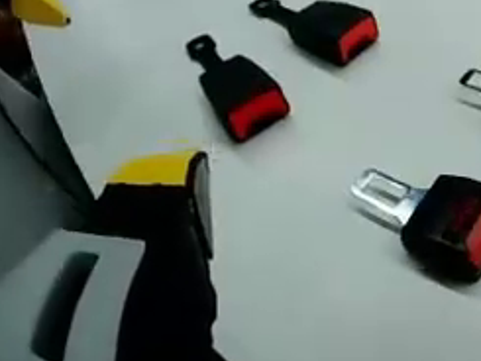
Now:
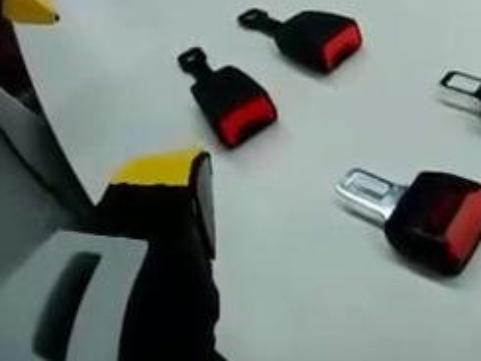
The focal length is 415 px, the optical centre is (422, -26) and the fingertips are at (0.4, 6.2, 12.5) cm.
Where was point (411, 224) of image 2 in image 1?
[430, 230]
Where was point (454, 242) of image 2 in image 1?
[474, 250]
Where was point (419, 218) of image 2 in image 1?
[438, 225]
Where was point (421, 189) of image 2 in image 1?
[440, 193]
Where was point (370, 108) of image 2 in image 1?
[385, 105]
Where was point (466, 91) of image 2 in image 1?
out of view
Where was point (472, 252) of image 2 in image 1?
out of view
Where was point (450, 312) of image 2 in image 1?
[462, 320]
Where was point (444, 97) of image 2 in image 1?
[463, 95]
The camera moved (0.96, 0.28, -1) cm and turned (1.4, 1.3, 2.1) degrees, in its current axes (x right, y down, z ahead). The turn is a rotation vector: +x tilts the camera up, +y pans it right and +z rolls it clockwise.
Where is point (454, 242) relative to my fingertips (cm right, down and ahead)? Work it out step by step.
Match in image 1: (474, 250)
Lens distortion: too large to triangulate
Depth ≈ 17.3 cm
Right of the camera ≈ 1.5 cm
Down from the camera ≈ 13.2 cm
Offset = (right, down, depth) - fingertips = (1.5, 13.2, 17.3) - (0.4, 6.2, 12.5) = (1.1, 7.0, 4.8) cm
Between the fingers? no
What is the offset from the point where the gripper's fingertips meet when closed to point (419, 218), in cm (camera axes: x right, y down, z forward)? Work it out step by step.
Match in image 1: (438, 225)
Lens distortion: too large to triangulate
Depth ≈ 18.4 cm
Right of the camera ≈ -0.2 cm
Down from the camera ≈ 12.4 cm
Offset = (right, down, depth) - fingertips = (-0.2, 12.4, 18.4) - (0.4, 6.2, 12.5) = (-0.6, 6.2, 5.9) cm
Between the fingers? no
